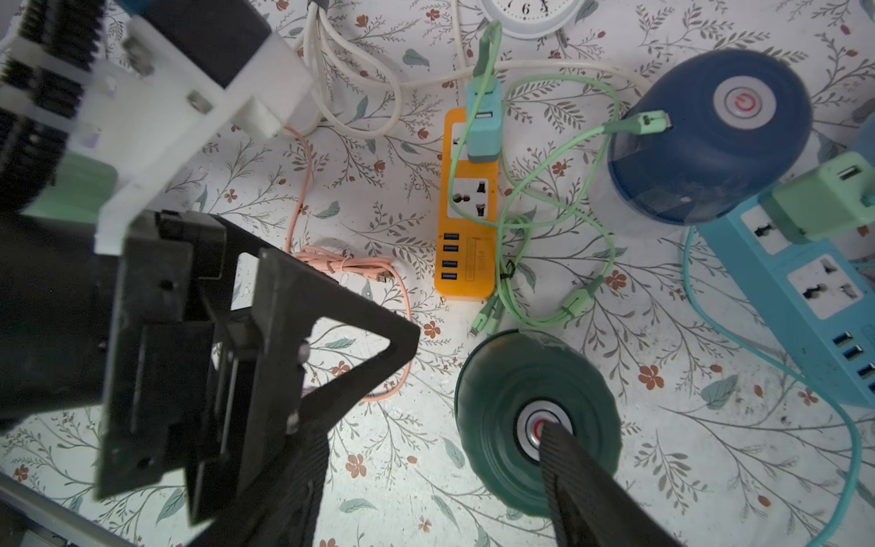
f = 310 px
The left-right offset of the mint green grinder at [527, 382] with respect to the end effector is 46 millimeters right.
From the end effector fingertips to the orange power strip at [466, 240] it is 177 millimeters.
The approach depth from the fingertips to the mint green grinder at [527, 382] is about 52 millimeters.
